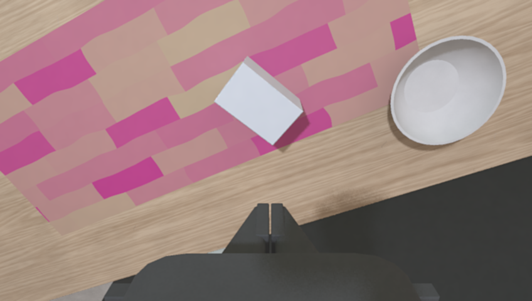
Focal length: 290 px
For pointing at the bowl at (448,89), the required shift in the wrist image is up.
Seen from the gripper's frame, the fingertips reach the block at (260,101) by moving 1 centimeter left, 1 centimeter up and 18 centimeters forward.
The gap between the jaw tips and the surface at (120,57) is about 30 centimeters.
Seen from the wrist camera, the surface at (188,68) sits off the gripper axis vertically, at 4 centimeters up.
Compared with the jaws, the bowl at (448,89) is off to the right.
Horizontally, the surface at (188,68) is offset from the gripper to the left.
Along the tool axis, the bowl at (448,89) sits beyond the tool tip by 23 centimeters.
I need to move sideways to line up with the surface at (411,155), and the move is 19 centimeters right.
